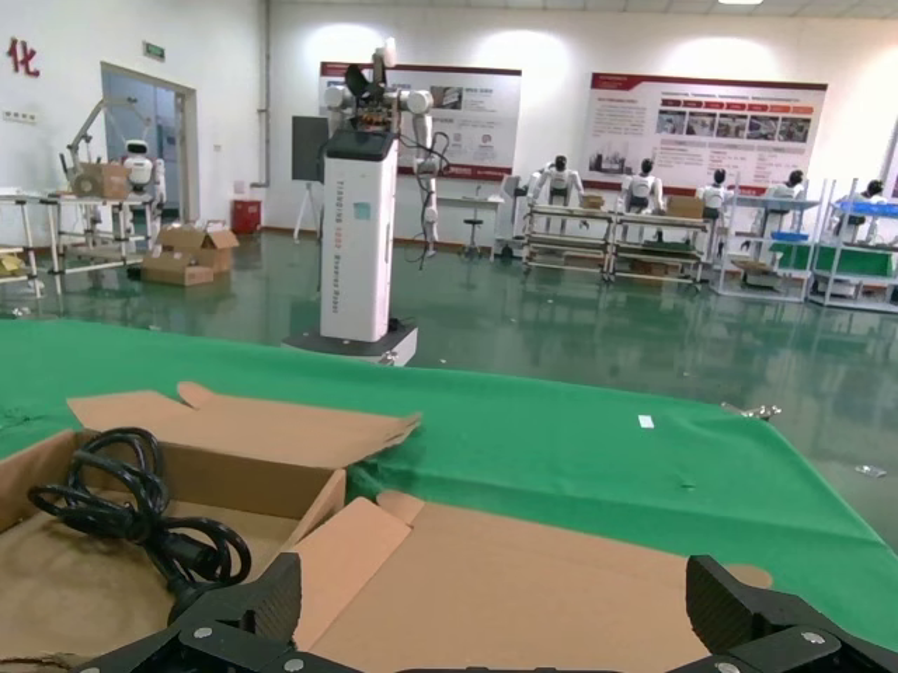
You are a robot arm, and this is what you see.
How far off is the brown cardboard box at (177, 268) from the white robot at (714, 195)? Approximately 207.2 in.
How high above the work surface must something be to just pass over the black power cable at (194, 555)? Approximately 2.2 in.
